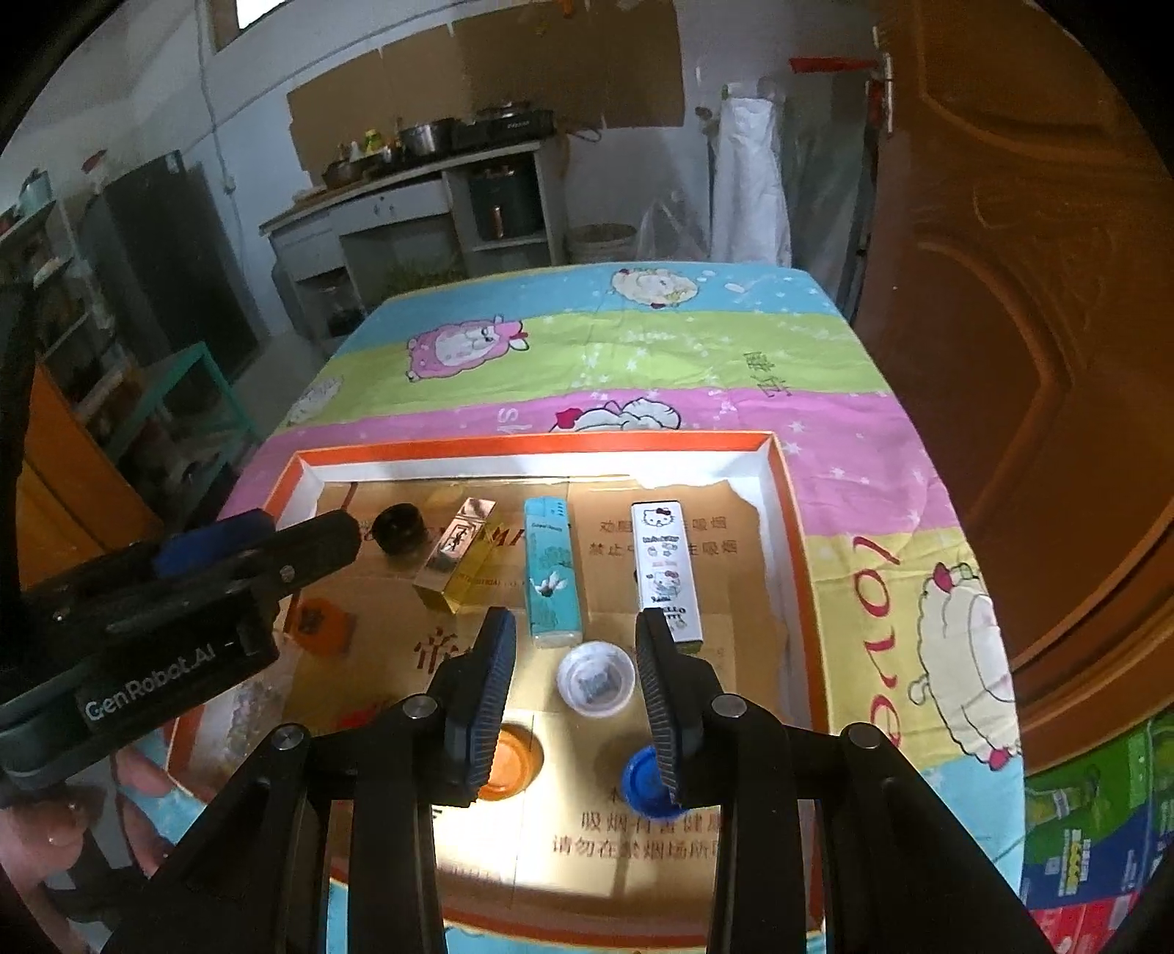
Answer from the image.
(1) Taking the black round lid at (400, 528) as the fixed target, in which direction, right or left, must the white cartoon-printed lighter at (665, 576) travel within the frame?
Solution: left
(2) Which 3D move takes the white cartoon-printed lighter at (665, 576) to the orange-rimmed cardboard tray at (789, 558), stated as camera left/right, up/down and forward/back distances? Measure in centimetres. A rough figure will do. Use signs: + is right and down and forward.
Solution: (6, -1, -1)
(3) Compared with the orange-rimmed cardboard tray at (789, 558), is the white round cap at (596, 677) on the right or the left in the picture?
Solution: left
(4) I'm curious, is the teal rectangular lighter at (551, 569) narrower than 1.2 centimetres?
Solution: no
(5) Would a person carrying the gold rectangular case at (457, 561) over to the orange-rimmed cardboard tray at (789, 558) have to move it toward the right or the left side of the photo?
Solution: right
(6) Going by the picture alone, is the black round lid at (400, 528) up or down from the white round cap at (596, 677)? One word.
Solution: up
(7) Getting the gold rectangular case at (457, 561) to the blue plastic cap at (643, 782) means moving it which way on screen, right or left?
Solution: right
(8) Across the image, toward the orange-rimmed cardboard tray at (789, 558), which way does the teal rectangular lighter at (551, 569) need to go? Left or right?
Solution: right
